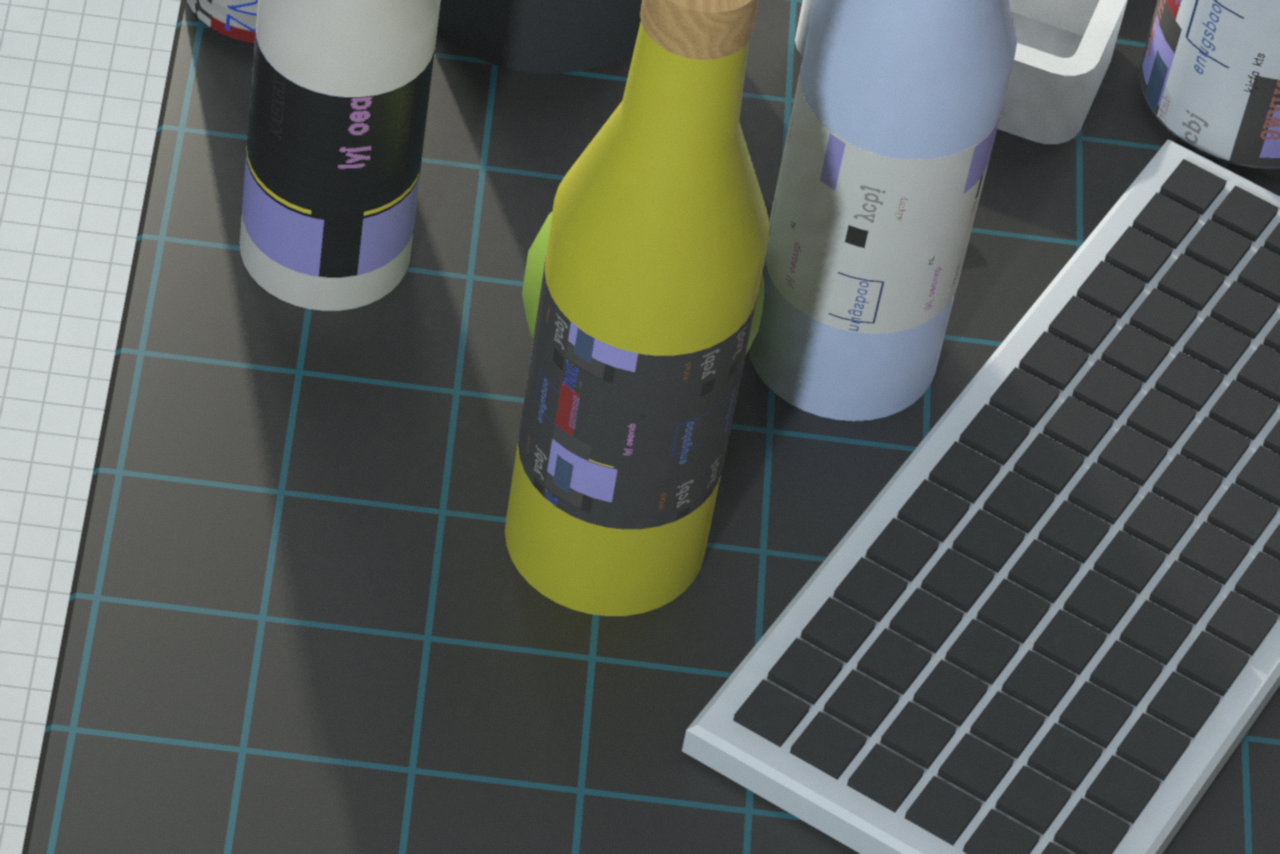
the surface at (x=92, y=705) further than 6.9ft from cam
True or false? False
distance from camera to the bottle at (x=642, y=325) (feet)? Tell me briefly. Measured from the camera, the bottle at (x=642, y=325) is 4.0ft away.
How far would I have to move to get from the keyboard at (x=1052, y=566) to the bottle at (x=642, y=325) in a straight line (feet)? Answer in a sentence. The keyboard at (x=1052, y=566) and the bottle at (x=642, y=325) sit about 0.6ft from each other.
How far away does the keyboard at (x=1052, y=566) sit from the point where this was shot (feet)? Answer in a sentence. The range from the camera to the keyboard at (x=1052, y=566) is 4.4ft.
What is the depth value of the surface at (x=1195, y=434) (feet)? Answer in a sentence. Judging by eye, the surface at (x=1195, y=434) is 4.5ft from the camera.
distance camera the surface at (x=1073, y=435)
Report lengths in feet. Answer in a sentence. In camera coordinates, the surface at (x=1073, y=435) has a depth of 4.5ft.
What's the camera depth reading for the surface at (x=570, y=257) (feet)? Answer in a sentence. The distance from the camera to the surface at (x=570, y=257) is 4.0ft.
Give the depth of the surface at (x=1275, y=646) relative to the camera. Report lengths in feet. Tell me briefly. The surface at (x=1275, y=646) lies at roughly 4.4ft from the camera.
